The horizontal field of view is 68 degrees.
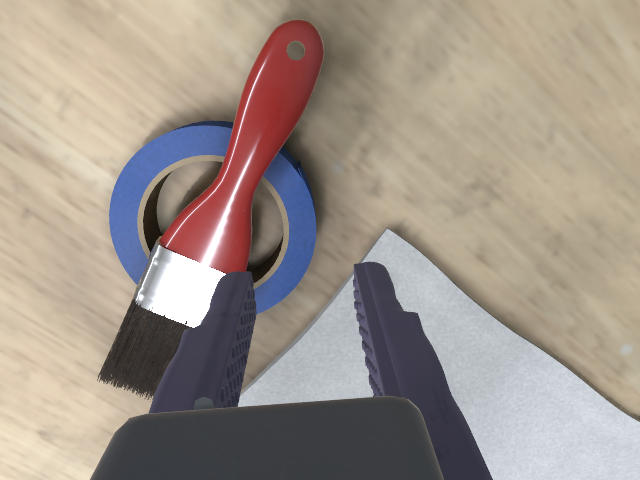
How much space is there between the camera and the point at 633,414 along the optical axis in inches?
13.43

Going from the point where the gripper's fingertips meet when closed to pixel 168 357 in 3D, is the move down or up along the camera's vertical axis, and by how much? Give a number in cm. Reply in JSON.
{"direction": "down", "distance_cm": 4.9}

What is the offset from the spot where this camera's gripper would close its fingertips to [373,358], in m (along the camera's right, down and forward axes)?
(0.019, 0.012, -0.051)

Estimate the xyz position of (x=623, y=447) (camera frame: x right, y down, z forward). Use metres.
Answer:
(0.221, 0.151, 0.346)

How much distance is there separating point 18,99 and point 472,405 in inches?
13.31

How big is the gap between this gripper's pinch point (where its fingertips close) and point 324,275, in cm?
13.1

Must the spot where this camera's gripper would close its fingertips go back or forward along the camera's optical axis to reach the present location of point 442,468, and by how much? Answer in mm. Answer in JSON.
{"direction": "back", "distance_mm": 89}

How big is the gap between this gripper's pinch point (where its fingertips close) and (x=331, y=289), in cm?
13.5

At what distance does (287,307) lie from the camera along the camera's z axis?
30.5 centimetres

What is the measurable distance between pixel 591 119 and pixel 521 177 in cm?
4.9

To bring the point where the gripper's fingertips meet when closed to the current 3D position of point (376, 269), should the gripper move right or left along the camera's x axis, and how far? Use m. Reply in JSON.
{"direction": "right", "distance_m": 0.024}

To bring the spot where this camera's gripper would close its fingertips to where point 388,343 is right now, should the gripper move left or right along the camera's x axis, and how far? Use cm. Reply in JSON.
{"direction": "right", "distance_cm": 2.2}

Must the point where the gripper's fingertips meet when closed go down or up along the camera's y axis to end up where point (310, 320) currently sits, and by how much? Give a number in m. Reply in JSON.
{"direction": "down", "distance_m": 0.035}

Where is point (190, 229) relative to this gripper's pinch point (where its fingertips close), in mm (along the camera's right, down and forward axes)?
(-61, -23, 77)

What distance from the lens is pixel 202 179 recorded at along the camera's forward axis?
0.28 m

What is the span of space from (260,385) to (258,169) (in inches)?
6.09

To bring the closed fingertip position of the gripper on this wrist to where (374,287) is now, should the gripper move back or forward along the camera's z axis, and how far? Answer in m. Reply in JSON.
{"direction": "back", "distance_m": 0.023}

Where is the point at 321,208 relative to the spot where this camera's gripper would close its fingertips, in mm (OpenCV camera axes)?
(6, -36, 116)

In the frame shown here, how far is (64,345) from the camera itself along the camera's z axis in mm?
310

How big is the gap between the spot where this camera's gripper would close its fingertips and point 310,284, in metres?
0.13
